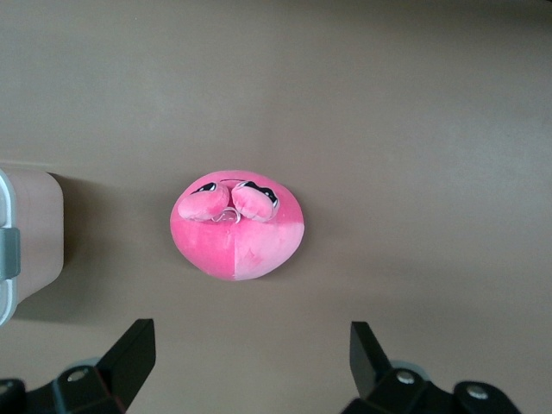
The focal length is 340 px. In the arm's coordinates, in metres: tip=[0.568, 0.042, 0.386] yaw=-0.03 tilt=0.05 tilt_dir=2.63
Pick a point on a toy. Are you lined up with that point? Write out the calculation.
Toy: at (239, 235)
Going straight down, the gripper lands at: (277, 234)
Offset right in the image ≈ -0.047 m
Offset up in the image ≈ 0.004 m
Image right, in the arm's axes = (cos(yaw), sin(yaw)) = (cos(-0.03), sin(-0.03)) = (1.000, -0.030)
Image up, in the arm's axes = (-sin(yaw), cos(yaw)) = (0.030, 1.000)
Move = offset right × image right + offset up × image up = -0.047 × (1.000, -0.030) + 0.004 × (0.030, 1.000) = (-0.047, 0.005) m
Goal = tip + move = (0.568, 0.042) + (-0.047, 0.005) = (0.521, 0.047) m
Length of the move = √((-0.047)² + 0.005²) = 0.047 m
Lined up (within 0.02 m)? 0.047 ≥ 0.02, so no
